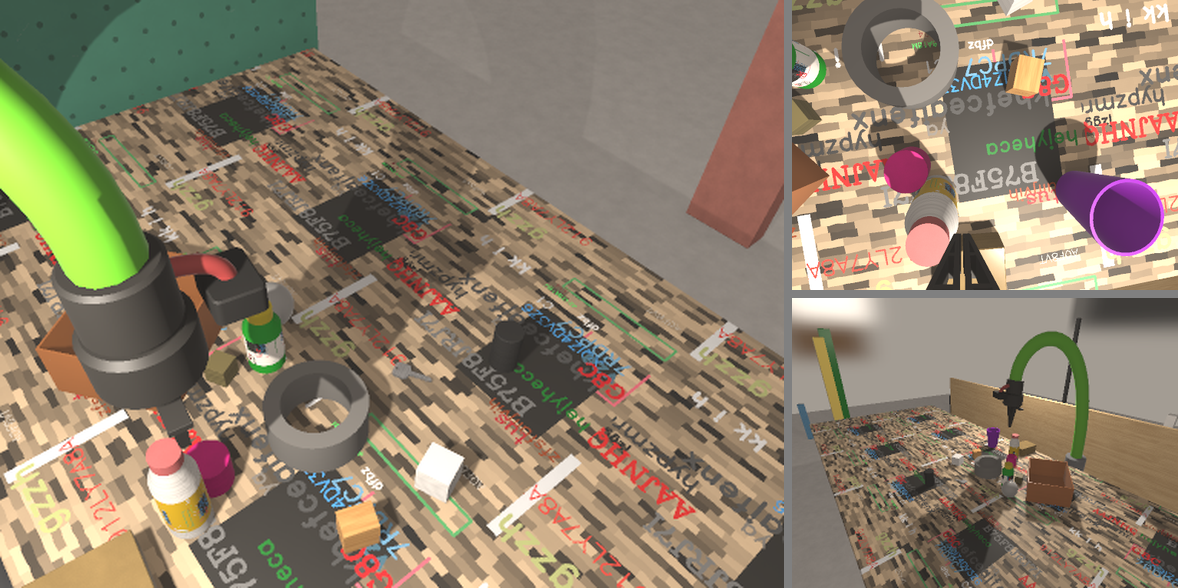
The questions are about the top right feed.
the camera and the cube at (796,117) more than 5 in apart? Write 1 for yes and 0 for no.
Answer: 1
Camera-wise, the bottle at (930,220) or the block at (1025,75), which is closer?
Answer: bottle
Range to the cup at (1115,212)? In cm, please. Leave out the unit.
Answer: 27.2
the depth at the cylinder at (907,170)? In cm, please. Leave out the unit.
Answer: 24.0
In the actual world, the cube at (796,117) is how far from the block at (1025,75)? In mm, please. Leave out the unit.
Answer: 242
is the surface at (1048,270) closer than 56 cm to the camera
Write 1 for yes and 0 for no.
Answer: 1
